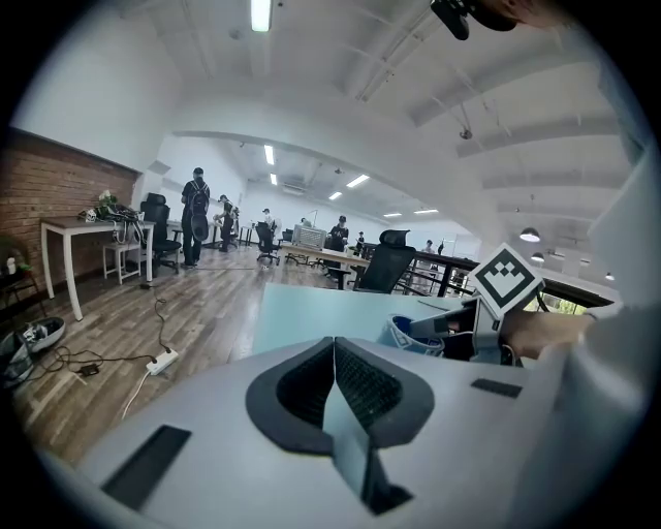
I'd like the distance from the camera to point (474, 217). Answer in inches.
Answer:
127.9 in
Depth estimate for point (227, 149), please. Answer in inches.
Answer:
137.6 in
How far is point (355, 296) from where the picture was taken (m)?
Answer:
0.472 m
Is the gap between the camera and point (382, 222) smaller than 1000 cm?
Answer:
Yes
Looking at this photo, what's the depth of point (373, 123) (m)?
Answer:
2.046 m
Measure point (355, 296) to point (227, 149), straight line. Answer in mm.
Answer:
5573 mm
